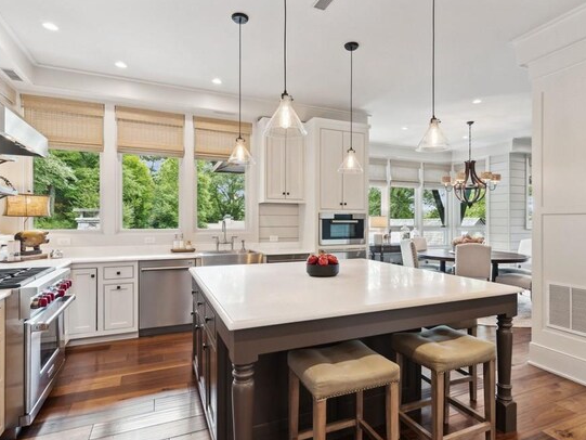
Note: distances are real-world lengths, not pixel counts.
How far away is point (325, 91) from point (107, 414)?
3.94 metres

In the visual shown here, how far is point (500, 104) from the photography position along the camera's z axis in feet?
16.0

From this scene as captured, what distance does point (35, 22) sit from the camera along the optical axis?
3.07 m

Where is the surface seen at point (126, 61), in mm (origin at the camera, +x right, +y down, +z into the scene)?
(-1693, -1620, 3742)

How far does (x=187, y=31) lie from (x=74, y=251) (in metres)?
2.75

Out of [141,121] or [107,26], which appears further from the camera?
[141,121]

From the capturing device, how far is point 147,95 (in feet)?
14.1

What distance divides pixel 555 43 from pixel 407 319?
8.99 feet

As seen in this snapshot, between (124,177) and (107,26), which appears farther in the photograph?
(124,177)

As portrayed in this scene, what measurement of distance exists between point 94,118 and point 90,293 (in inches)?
79.0

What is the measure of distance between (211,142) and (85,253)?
201cm

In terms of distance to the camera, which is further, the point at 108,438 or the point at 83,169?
the point at 83,169

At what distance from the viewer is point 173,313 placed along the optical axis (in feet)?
13.4

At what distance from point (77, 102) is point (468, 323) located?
4576 millimetres

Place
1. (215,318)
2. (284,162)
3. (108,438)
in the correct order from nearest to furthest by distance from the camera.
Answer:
(215,318) → (108,438) → (284,162)

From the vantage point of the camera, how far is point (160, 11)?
284 cm

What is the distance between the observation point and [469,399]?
245 centimetres

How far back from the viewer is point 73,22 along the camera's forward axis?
304cm

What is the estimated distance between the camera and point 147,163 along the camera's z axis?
4.64 metres

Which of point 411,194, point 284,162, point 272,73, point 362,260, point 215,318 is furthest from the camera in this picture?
point 411,194

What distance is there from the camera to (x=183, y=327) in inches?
163

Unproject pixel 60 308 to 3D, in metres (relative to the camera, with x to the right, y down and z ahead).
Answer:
(-1.76, 0.67, 2.82)

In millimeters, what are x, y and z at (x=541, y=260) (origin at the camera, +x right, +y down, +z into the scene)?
(2159, 353, 2975)
